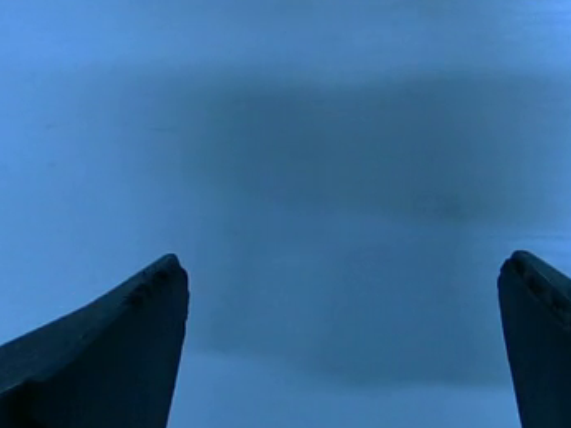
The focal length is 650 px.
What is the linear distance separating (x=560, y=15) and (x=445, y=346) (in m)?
0.101

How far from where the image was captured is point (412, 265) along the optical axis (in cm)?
18.8

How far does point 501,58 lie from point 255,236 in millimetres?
87

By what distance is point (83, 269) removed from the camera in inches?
8.58

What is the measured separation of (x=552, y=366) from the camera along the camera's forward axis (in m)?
0.108

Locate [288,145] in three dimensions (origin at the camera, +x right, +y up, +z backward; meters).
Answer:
(0.001, 0.019, -0.183)

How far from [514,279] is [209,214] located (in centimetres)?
9.8

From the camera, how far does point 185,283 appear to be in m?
0.150

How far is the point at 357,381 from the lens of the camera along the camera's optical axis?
20.8 cm

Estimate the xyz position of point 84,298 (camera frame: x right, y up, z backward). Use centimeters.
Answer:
(-6.6, -2.8, -22.2)

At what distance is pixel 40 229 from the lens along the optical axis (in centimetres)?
21.6

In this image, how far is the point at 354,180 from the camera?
0.597 ft

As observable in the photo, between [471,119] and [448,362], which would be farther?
[448,362]

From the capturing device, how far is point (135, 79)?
18.7 cm

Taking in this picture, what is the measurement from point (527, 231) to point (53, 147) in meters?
0.143

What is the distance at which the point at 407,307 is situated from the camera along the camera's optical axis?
0.634 feet

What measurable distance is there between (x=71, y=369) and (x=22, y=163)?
0.441 feet

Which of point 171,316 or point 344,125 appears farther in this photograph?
point 344,125

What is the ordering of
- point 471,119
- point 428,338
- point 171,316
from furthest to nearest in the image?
point 428,338 → point 471,119 → point 171,316

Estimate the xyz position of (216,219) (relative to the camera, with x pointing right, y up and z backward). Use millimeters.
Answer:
(-20, -1, -198)

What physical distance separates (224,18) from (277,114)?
0.029 metres

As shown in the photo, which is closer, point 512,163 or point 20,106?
point 512,163

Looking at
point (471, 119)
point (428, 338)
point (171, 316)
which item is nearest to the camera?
point (171, 316)
